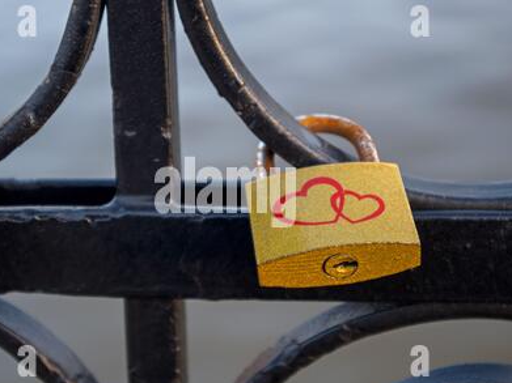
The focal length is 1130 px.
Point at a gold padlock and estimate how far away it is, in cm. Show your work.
Location: (331, 217)
Edges: (252, 226), (409, 208)
Size in the image = √((409 - 252)² + (226 - 208)²) = 158 px
Actual size ≈ 4.7 cm
Distance = focal length × actual size / size in the image = 1130 × 4.7 / 158 = 33.6 cm
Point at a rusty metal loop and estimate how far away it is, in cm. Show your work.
Location: (326, 127)
Edges: (258, 148), (367, 132)
Size in the image = √((367 - 258)² + (148 - 132)²) = 110 px
Actual size ≈ 3.7 cm
Distance = focal length × actual size / size in the image = 1130 × 3.7 / 110 = 38.0 cm
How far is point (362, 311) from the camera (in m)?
0.367
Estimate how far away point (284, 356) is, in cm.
37.7
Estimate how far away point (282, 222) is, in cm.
33.5
